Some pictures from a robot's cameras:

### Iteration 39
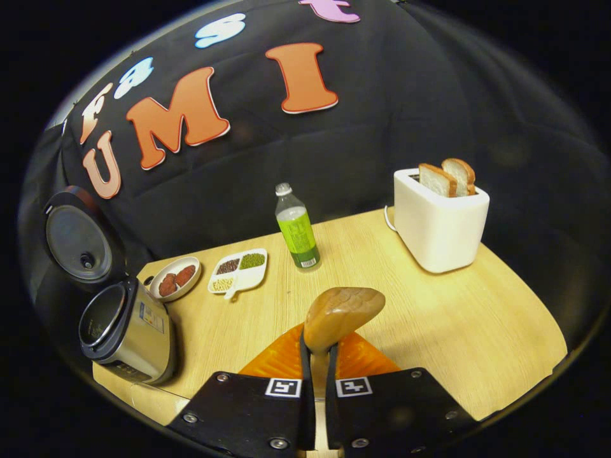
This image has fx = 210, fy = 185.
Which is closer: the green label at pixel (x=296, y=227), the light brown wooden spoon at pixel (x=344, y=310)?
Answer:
The light brown wooden spoon
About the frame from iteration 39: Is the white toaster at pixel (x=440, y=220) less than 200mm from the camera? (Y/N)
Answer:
N

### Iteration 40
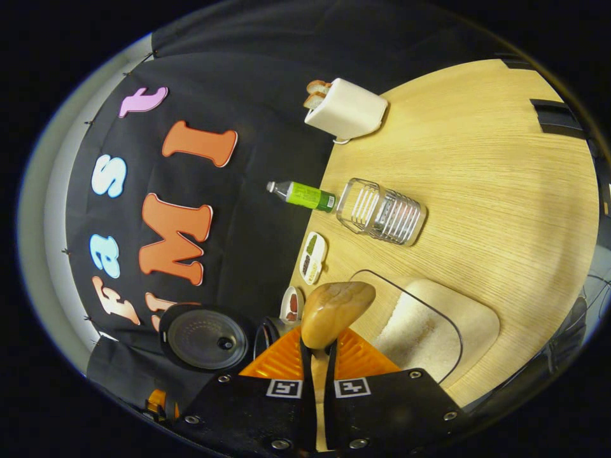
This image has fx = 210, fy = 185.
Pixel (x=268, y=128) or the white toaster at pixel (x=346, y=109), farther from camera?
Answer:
Pixel (x=268, y=128)
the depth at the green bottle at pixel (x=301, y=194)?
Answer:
523mm
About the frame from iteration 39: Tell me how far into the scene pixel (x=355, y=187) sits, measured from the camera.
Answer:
607mm
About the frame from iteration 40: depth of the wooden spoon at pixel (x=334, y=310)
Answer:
90mm

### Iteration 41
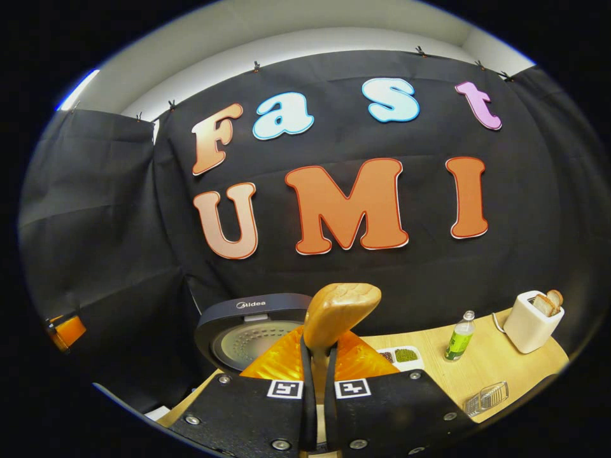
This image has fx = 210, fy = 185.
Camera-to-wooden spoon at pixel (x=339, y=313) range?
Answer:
89mm
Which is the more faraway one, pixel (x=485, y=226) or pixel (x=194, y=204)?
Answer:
Pixel (x=194, y=204)
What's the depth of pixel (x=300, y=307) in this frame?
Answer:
226mm
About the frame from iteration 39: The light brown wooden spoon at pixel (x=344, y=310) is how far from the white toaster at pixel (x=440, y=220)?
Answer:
249mm
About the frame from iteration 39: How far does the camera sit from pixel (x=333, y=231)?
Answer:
561mm
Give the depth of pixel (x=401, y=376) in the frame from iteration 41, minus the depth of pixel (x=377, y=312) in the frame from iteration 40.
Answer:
-252mm
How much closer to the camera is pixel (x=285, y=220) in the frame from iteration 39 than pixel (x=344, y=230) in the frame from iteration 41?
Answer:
238mm
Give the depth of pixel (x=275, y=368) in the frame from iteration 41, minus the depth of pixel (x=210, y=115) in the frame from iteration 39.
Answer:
-372mm
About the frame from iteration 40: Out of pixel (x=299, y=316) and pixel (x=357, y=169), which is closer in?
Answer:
Pixel (x=357, y=169)
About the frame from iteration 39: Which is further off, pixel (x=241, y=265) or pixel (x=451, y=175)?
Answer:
Pixel (x=241, y=265)
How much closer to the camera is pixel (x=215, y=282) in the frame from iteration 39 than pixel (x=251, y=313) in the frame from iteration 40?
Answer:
386mm
